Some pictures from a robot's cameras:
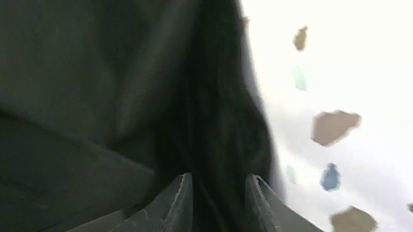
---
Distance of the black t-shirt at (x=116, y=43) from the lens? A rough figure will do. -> 171 mm.
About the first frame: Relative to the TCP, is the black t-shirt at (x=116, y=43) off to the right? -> Nope.
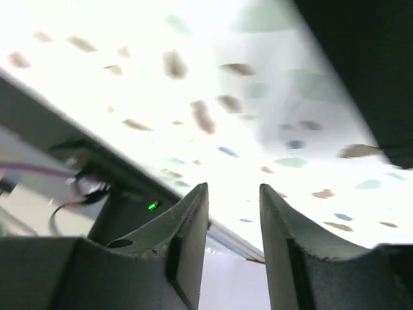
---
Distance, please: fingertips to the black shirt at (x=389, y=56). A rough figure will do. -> 92 mm.
